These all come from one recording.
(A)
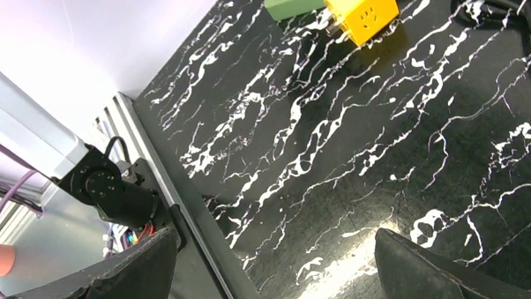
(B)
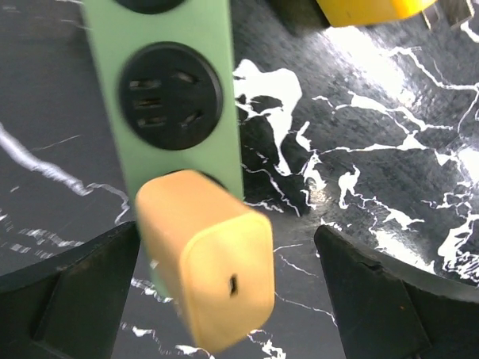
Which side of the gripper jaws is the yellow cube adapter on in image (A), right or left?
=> right
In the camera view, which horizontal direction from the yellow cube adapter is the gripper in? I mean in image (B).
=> left
